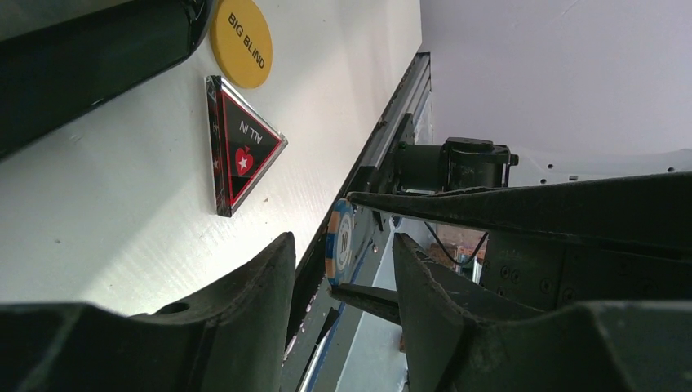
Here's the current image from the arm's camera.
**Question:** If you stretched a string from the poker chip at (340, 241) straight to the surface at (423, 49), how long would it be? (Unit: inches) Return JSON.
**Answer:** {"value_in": 24.8}

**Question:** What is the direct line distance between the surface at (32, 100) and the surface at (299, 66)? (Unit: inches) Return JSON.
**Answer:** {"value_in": 7.0}

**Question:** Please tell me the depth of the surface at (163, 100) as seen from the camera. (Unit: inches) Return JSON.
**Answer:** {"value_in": 5.9}

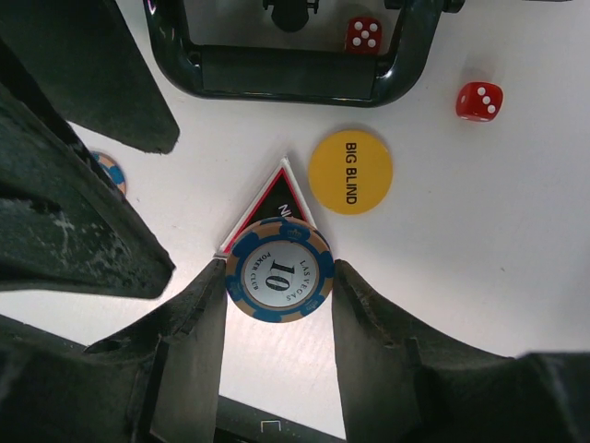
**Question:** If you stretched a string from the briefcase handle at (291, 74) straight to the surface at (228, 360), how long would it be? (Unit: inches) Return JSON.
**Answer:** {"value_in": 6.8}

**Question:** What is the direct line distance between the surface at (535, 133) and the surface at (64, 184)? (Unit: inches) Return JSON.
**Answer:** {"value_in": 9.5}

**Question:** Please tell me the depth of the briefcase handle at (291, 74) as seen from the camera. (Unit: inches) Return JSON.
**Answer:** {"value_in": 7.9}

